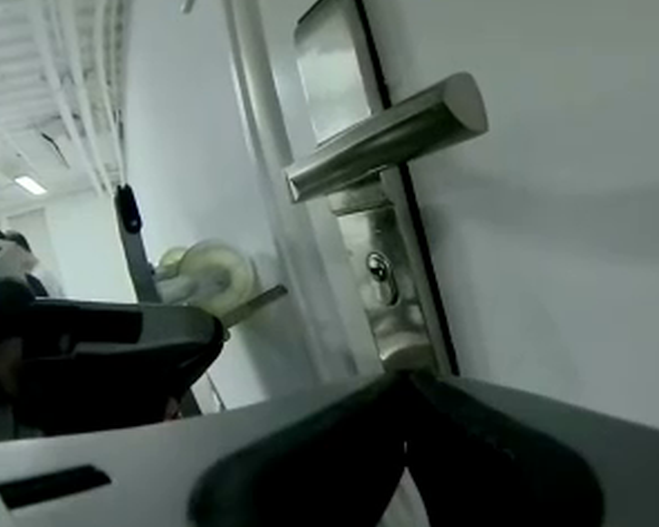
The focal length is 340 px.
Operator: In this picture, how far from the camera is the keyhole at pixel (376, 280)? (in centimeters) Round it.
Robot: about 23 cm
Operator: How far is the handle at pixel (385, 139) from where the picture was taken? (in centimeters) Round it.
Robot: about 11 cm
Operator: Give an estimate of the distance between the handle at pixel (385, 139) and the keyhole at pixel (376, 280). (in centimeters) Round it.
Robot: about 13 cm
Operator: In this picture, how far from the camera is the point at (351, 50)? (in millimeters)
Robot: about 180 mm
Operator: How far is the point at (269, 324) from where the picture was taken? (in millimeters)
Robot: about 613 mm
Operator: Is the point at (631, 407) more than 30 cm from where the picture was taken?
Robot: nope
